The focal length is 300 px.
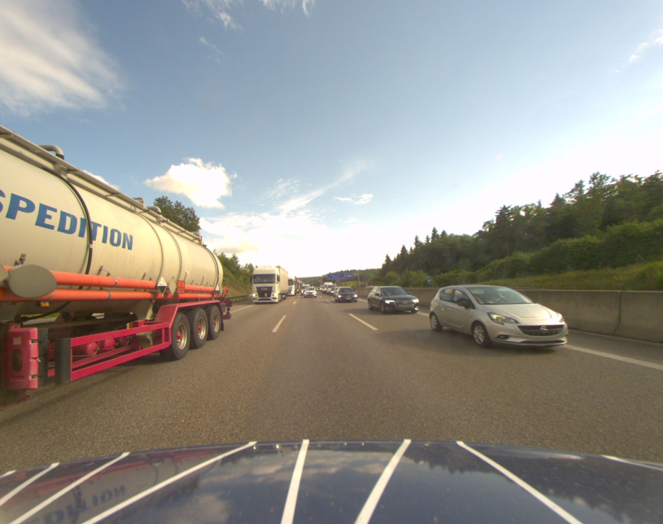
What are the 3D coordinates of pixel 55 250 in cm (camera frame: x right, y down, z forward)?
(-338, -14, 342)

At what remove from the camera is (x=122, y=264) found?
15.5ft

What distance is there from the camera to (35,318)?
3572 mm

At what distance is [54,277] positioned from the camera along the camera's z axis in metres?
3.43

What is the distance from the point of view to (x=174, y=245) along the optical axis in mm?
7067

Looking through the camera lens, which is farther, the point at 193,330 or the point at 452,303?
the point at 452,303

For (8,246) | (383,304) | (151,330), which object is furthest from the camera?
(383,304)

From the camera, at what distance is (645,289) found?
90.7 ft

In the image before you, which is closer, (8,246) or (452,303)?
(8,246)

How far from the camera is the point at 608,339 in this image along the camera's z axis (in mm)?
8486

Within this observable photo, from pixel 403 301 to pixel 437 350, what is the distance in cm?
809

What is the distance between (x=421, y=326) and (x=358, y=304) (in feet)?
43.8

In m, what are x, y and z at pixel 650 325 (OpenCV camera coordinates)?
(7.51, 1.55, 7.67)

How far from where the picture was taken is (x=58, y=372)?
299cm

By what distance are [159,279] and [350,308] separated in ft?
53.8

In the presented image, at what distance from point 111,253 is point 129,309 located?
1.35 m

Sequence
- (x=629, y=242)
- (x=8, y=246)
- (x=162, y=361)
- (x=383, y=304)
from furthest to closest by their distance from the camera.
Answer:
(x=629, y=242) > (x=383, y=304) > (x=162, y=361) > (x=8, y=246)

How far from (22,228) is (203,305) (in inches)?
263

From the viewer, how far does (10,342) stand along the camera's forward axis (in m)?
3.02

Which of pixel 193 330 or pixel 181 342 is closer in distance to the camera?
pixel 181 342

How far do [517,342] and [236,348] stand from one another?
6813 millimetres

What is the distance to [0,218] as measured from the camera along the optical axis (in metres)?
2.78

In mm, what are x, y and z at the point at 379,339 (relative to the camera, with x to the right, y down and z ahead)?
(1395, 2350, 8975)
